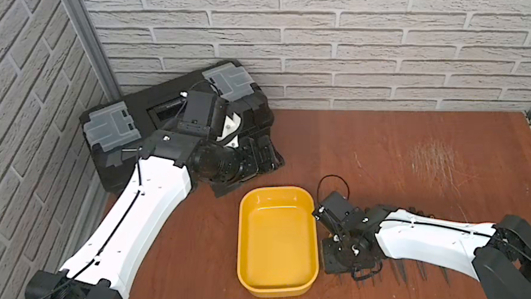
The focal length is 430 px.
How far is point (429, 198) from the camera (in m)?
1.057
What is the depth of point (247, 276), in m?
0.927
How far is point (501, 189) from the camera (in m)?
1.078
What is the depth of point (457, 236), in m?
0.565
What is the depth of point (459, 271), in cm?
56.5
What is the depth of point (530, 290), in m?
0.501
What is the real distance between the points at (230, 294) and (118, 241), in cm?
47.2
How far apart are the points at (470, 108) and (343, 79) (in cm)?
39.1
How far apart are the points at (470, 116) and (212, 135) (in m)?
0.842
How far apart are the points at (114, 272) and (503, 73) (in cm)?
108.1
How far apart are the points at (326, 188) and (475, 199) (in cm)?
36.2
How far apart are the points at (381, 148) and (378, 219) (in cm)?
50.1
